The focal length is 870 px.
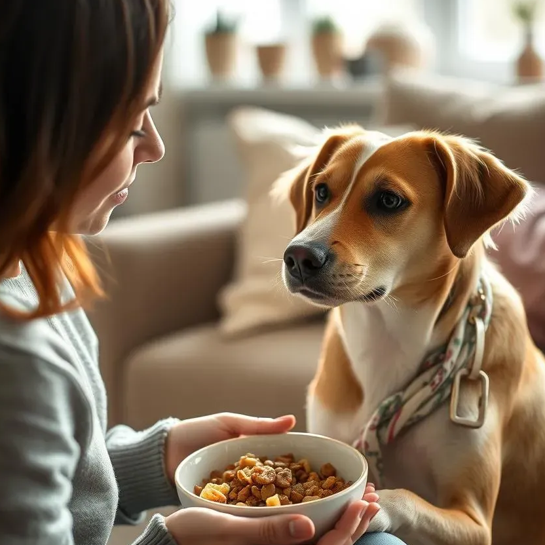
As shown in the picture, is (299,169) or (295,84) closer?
(299,169)

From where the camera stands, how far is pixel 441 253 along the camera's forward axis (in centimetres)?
117

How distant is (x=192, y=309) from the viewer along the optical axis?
7.06ft

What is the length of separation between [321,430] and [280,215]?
86 cm

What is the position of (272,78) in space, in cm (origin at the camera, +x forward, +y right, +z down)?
(305, 0, -69)

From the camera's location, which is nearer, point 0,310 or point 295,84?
point 0,310

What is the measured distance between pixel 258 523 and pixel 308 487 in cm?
12

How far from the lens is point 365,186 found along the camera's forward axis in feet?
3.85

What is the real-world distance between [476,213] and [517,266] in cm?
67

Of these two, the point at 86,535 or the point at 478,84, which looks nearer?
the point at 86,535

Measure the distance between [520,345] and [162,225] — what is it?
3.74 feet

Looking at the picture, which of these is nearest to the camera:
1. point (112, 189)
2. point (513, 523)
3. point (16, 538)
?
point (16, 538)

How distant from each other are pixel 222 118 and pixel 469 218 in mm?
2132

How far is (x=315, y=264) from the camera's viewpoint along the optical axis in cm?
110

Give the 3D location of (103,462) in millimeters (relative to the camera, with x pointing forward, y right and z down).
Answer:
(914, -179, 201)

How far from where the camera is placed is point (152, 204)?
3.13 meters

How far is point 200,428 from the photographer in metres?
1.11

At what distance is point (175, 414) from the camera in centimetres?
186

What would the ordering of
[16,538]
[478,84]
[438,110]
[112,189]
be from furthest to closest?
1. [478,84]
2. [438,110]
3. [112,189]
4. [16,538]

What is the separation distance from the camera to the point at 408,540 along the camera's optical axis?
1.03 metres

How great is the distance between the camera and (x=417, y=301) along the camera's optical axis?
1.18m

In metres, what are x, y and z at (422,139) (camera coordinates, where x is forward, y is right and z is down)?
(1.19, 0.21, -0.18)

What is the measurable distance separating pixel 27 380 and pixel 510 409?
2.35ft
